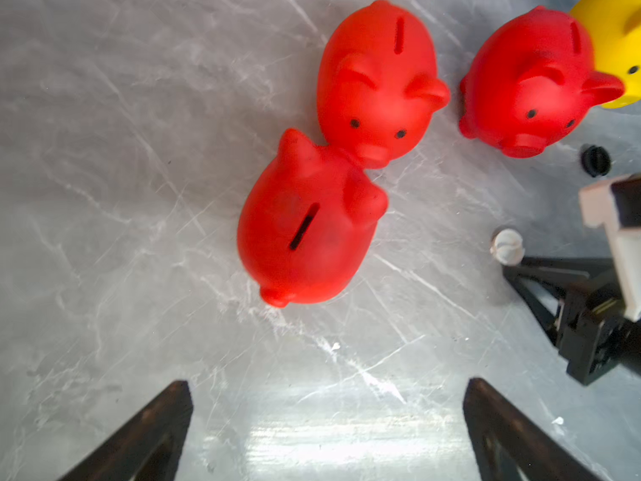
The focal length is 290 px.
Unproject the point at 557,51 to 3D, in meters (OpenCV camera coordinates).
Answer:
(0.191, -0.142, 0.219)

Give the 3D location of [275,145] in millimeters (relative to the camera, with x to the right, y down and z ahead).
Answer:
(-45, -90, 287)

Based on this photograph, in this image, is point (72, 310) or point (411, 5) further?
point (411, 5)

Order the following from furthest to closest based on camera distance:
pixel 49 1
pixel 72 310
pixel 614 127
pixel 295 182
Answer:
pixel 614 127
pixel 49 1
pixel 72 310
pixel 295 182

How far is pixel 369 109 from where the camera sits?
20.7 centimetres

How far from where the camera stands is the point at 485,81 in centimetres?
25.7

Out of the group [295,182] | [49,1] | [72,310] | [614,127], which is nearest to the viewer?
[295,182]

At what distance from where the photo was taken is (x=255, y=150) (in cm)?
28.4

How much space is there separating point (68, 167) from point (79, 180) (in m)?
0.015

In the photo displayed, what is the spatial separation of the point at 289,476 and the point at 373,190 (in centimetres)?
24.6

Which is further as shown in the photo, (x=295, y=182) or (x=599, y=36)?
(x=599, y=36)

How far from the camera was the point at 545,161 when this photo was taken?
1.062 ft

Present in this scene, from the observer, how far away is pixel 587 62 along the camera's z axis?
0.725ft

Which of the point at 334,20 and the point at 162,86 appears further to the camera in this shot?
the point at 334,20

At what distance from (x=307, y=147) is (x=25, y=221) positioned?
26.1 cm

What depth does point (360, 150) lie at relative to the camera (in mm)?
232

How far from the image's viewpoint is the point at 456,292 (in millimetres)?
294

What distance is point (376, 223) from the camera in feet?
0.644

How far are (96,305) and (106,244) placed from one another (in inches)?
1.96

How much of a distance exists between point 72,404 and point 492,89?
44.0 centimetres

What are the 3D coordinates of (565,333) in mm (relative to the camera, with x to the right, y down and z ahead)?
(196, 69, 222)

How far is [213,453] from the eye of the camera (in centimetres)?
25.4

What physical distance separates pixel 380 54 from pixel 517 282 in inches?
9.69
